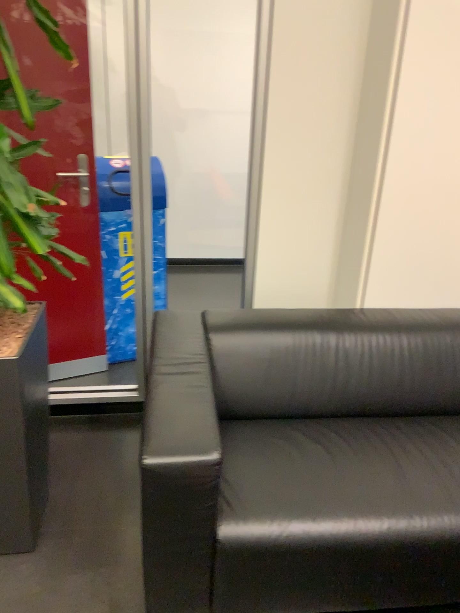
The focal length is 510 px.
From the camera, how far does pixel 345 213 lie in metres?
2.05

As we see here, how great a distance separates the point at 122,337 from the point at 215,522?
156 centimetres

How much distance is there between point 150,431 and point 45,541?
78 cm

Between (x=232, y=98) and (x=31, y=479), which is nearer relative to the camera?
(x=31, y=479)

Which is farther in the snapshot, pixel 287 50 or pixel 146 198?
pixel 146 198

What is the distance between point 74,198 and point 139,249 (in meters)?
0.43

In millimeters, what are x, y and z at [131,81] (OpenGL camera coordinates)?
(-358, 805, -1882)

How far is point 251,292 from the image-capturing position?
7.18 feet

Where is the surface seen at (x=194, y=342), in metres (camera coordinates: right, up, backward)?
(-0.12, -0.14, -1.68)

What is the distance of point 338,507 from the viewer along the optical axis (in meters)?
1.33

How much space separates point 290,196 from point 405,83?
577 millimetres

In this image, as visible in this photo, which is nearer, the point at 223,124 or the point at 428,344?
the point at 428,344

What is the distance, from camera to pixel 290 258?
2.16 meters

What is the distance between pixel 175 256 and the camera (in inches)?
172

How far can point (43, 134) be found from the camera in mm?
2227

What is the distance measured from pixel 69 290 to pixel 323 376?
4.52ft

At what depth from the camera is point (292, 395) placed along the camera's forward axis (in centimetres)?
177

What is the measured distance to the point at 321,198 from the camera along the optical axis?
2.10 m

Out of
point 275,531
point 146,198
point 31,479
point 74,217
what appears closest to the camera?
point 275,531

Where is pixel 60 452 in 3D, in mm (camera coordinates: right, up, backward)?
(-703, -635, -2123)

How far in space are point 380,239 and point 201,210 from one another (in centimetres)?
254

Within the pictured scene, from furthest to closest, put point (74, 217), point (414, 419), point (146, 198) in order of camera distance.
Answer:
1. point (74, 217)
2. point (146, 198)
3. point (414, 419)

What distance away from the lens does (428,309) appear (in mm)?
1995
